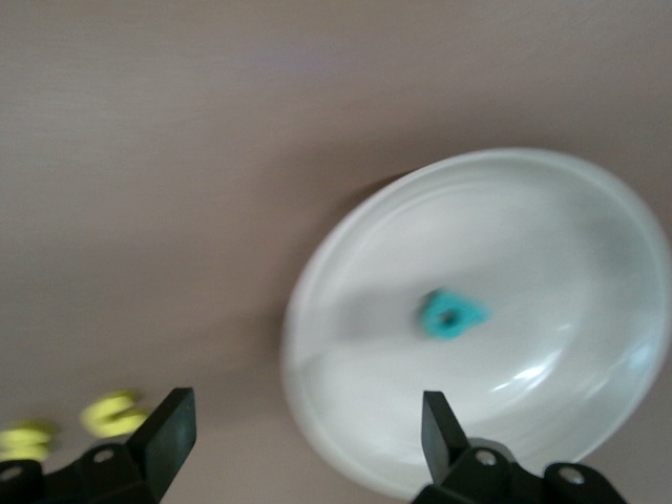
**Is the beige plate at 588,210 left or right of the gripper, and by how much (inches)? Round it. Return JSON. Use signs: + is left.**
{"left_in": -5}

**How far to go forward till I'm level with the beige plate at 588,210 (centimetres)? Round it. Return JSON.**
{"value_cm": 4}

